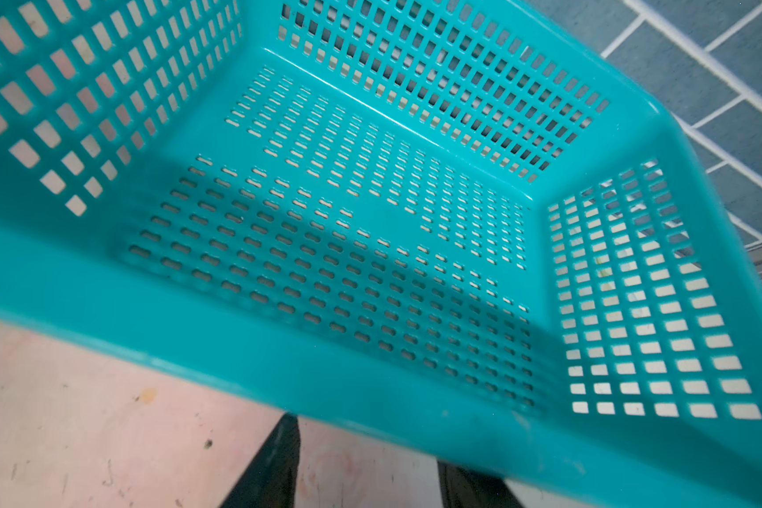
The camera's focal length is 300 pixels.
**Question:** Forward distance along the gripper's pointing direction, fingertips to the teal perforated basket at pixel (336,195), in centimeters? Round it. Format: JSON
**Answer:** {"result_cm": 13}

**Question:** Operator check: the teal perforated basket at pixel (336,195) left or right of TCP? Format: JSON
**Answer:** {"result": "left"}

